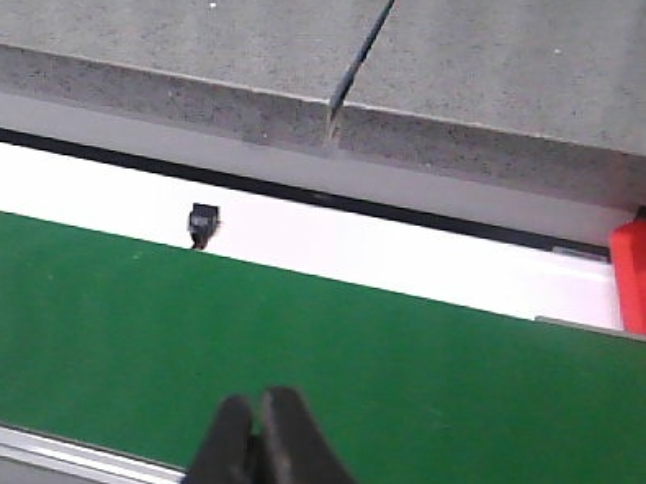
Order the spot at pixel 540,434 and the spot at pixel 342,10 by distance to the camera: which is closest?
(1) the spot at pixel 540,434 (2) the spot at pixel 342,10
(1) the spot at pixel 540,434
Order the spot at pixel 236,473 and the spot at pixel 615,183 by distance to the camera: which is closest?
(1) the spot at pixel 615,183 (2) the spot at pixel 236,473
(2) the spot at pixel 236,473
Order the spot at pixel 584,409 and the spot at pixel 427,38 by distance to the camera: which is closest?
(1) the spot at pixel 427,38 (2) the spot at pixel 584,409
(2) the spot at pixel 584,409
From this vantage point, how far off is the spot at pixel 169,2?
(1) 153.6 cm (2) 15.1 cm (3) 70.8 cm (4) 32.7 cm
(3) 70.8 cm
Give me the direct distance from the spot at pixel 540,434 to the spot at pixel 427,38.
(1) 91.8 cm (2) 60.8 cm (3) 40.2 cm
(3) 40.2 cm
